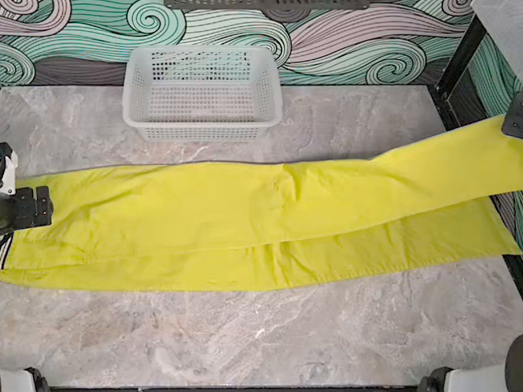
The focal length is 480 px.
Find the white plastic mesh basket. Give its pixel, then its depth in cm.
(175, 94), 121.4 cm
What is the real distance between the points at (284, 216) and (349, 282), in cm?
17.0
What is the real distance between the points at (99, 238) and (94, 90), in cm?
43.1
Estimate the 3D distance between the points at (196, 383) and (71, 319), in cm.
24.9
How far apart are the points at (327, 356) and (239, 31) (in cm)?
71.5
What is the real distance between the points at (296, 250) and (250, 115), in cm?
35.6
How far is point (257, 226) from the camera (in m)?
0.967
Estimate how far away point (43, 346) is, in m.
0.836
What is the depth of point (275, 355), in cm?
82.7
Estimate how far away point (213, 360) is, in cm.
81.9
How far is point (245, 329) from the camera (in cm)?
85.2
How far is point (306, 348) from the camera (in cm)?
83.2
